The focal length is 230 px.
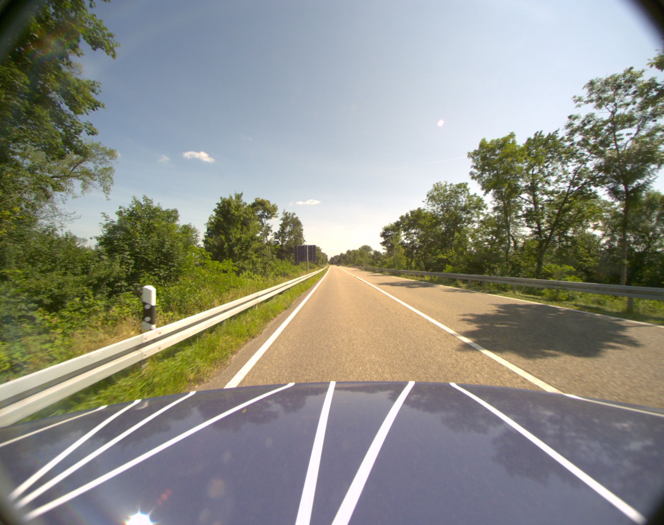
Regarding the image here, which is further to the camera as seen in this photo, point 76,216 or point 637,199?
point 76,216

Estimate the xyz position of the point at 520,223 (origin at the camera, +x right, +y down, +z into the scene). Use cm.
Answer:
(1729, -383, 2157)

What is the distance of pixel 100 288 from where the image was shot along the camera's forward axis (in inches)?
348

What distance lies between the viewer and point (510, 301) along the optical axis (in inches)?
366

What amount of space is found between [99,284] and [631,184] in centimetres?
2731

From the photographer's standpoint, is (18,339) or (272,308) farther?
(272,308)

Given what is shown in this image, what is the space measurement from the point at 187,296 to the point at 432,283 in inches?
607

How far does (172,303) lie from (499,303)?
1149cm

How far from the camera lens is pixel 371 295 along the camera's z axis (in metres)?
12.0

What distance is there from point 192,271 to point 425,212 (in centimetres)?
3638

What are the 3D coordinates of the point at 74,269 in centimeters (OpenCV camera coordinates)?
(-1091, 16, 983)

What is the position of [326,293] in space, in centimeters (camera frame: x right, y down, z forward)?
(-37, 159, 1316)

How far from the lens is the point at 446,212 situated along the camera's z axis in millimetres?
30357

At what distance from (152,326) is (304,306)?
4775 millimetres

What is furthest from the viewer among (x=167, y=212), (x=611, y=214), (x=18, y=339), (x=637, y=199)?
(x=611, y=214)

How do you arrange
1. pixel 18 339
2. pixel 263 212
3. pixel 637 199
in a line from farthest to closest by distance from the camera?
pixel 263 212 → pixel 637 199 → pixel 18 339

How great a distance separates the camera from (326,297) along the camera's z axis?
11577 mm

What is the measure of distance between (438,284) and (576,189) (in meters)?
12.6

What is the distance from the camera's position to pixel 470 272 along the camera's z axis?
1862cm

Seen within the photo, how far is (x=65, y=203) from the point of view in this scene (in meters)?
24.2

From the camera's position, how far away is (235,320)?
522 centimetres

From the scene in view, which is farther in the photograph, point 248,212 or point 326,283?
point 248,212

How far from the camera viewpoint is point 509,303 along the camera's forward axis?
8.86 metres
